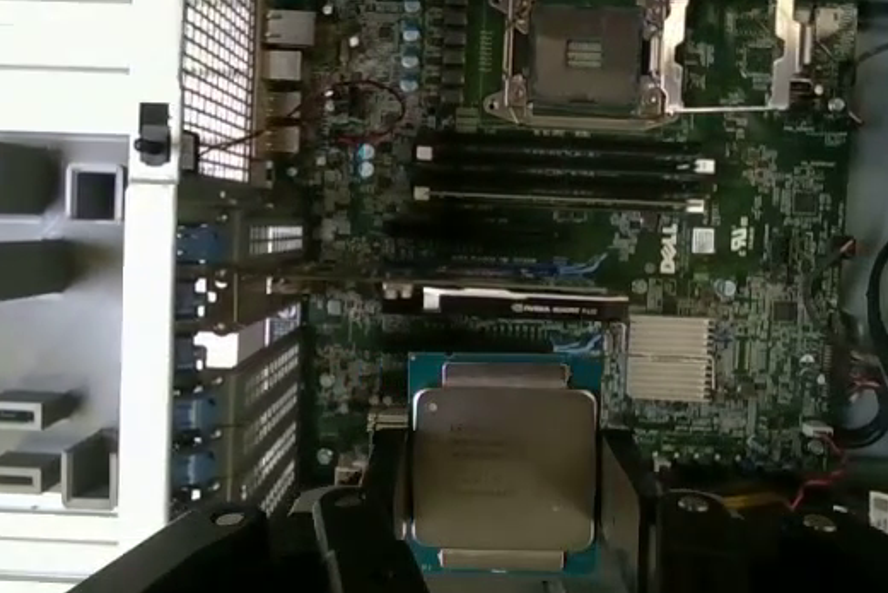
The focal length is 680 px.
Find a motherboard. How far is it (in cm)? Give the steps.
Pixel: (571, 135)
Edges: (272, 181), (844, 181)
Size in the image = 844 − 272 = 572 px
Physical size ≈ 30.4 cm
Distance = focal length × physical size ÷ size in the image = 680 × 30.4 ÷ 572 = 36.1 cm
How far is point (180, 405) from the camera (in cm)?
24.0
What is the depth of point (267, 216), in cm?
29.3
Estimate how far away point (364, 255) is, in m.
0.36
